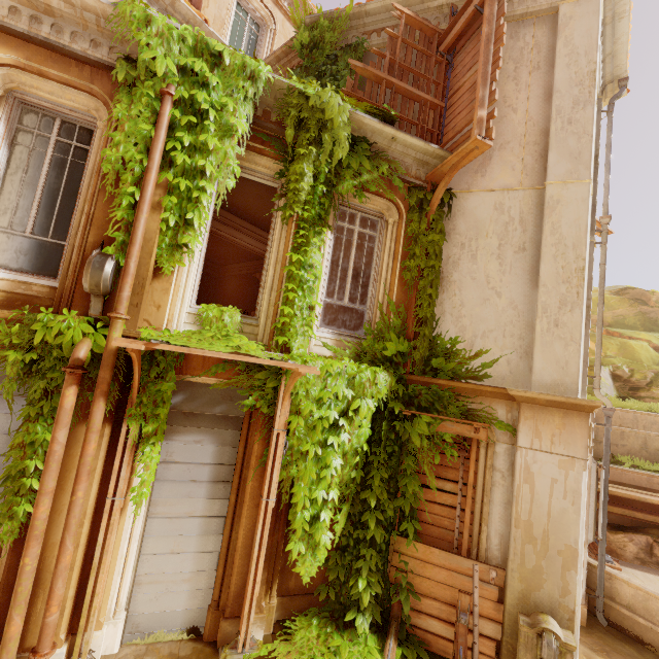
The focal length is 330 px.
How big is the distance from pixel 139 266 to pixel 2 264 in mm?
2063

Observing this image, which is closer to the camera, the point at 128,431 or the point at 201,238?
the point at 128,431

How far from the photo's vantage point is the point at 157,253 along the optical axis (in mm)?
5023

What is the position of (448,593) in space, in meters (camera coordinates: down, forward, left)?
(4.43, 5.52, -1.99)

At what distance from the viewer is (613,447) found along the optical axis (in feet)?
31.2

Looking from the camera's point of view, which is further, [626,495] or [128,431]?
[626,495]

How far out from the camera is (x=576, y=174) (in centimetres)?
599

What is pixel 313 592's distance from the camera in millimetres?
5973

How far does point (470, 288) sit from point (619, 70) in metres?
7.39

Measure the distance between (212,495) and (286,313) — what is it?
3232 millimetres

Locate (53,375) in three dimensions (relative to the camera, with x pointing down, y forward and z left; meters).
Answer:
(0.59, 4.26, 3.57)

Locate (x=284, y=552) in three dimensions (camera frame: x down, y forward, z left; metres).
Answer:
(3.95, 5.84, 0.79)

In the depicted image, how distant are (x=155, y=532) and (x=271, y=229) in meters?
5.35

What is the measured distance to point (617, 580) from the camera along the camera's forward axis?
6938 mm

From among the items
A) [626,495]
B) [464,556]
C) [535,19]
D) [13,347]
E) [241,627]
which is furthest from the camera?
[626,495]

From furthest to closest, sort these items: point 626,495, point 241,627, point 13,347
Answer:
1. point 626,495
2. point 241,627
3. point 13,347

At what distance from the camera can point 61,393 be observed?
13.3 feet

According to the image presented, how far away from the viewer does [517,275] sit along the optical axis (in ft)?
20.3

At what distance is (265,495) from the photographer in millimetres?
5211

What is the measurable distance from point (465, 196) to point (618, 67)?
585cm

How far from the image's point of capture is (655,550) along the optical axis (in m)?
7.69

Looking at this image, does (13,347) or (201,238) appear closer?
(13,347)

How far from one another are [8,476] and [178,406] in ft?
6.81
